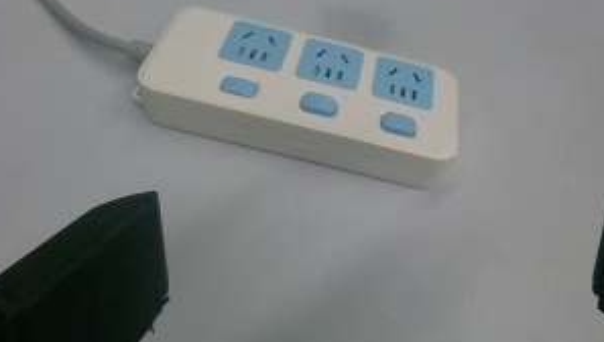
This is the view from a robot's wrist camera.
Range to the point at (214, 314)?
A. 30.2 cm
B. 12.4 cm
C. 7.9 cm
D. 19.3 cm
D.
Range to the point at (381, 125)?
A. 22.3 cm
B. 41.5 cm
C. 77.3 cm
A.
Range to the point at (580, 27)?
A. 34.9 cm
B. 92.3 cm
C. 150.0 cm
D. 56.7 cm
A.
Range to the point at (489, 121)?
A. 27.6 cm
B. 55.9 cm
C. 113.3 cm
A.
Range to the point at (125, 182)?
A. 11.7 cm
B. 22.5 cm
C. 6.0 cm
B.
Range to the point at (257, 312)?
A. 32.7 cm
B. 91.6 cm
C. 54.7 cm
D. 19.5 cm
D.
